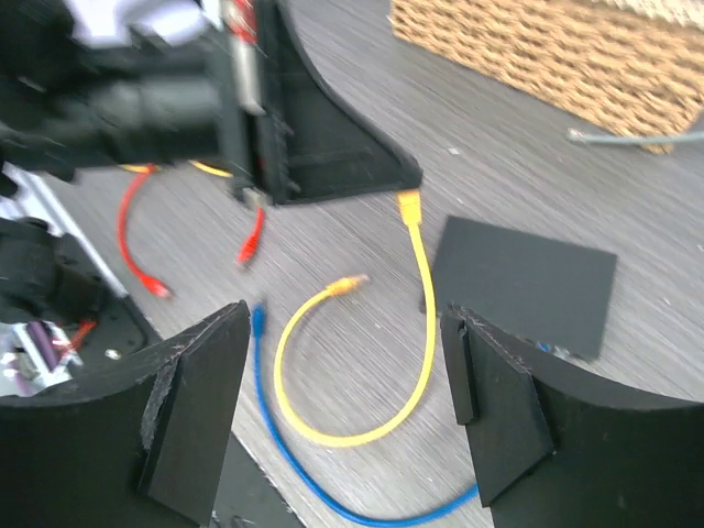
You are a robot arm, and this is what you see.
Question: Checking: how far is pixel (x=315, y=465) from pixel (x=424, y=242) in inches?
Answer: The distance from pixel (x=315, y=465) to pixel (x=424, y=242) is 9.5 inches.

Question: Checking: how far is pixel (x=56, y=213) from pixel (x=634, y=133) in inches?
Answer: The distance from pixel (x=56, y=213) to pixel (x=634, y=133) is 27.1 inches.

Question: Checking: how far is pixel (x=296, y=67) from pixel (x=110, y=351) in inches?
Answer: The distance from pixel (x=296, y=67) to pixel (x=110, y=351) is 15.7 inches.

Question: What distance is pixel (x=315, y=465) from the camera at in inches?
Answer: The camera sees pixel (x=315, y=465) at a depth of 15.5 inches.

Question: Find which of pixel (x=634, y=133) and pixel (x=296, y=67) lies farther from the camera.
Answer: Measured from the camera, the farther of pixel (x=634, y=133) and pixel (x=296, y=67) is pixel (x=634, y=133).

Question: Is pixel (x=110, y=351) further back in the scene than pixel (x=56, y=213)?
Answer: No

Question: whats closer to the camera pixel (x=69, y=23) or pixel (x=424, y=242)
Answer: Between pixel (x=424, y=242) and pixel (x=69, y=23), the nearer to the camera turns out to be pixel (x=69, y=23).

